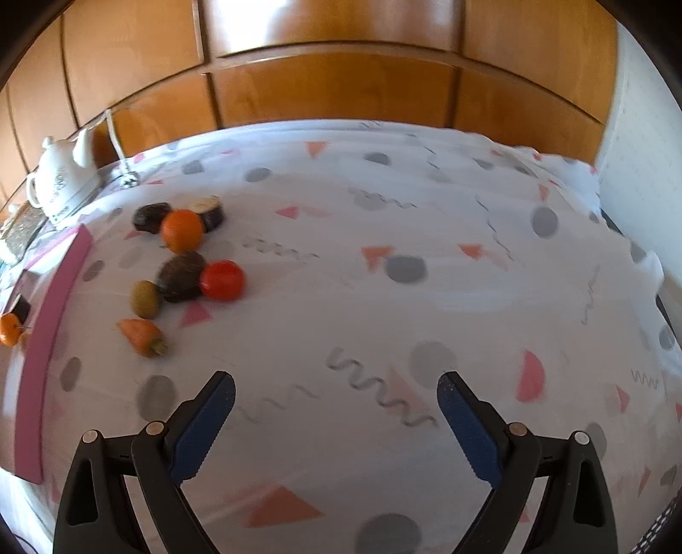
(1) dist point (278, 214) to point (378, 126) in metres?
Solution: 0.250 m.
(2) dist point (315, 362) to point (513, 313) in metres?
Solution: 0.141 m.
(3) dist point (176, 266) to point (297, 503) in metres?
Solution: 0.165 m.
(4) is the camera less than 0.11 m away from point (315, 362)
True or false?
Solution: False.
